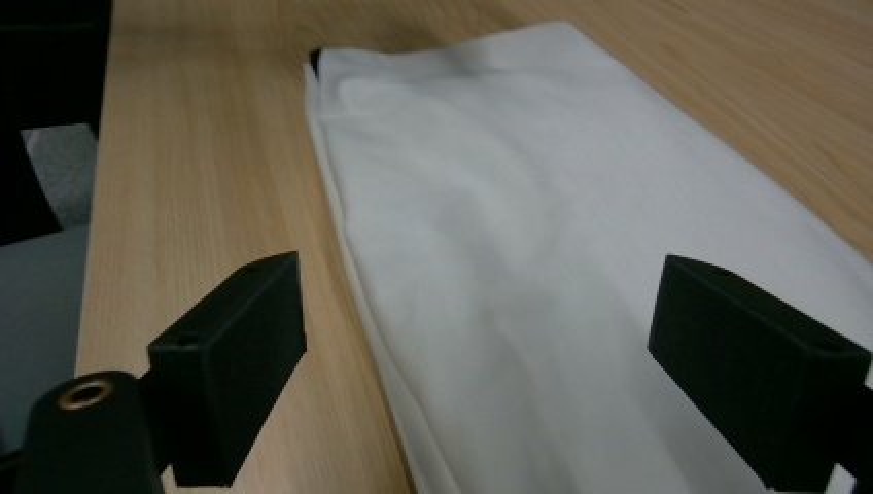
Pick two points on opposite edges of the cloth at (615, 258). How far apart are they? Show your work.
Actual size ≈ 21.5 cm
Endpoints: (344, 258), (863, 258)
Size in the image = 863 − 344 = 519 px
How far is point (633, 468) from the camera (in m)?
0.133
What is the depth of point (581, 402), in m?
0.146
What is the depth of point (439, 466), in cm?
13.4
